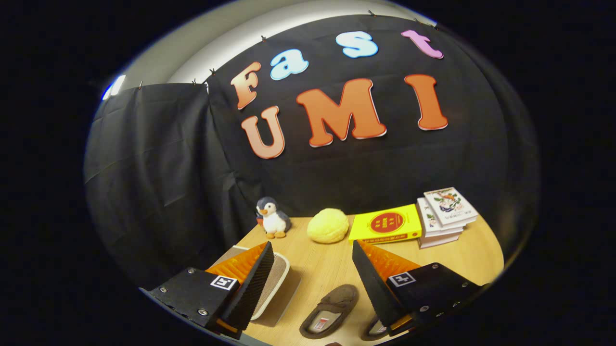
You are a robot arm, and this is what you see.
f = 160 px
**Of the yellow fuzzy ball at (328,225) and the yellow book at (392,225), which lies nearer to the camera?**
Pretty sure it's the yellow book.

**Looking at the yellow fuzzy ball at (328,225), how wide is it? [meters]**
roughly 0.156 meters

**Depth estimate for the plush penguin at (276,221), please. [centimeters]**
69.3 centimeters or so.

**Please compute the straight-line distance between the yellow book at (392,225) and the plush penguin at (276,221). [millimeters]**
~493 millimeters

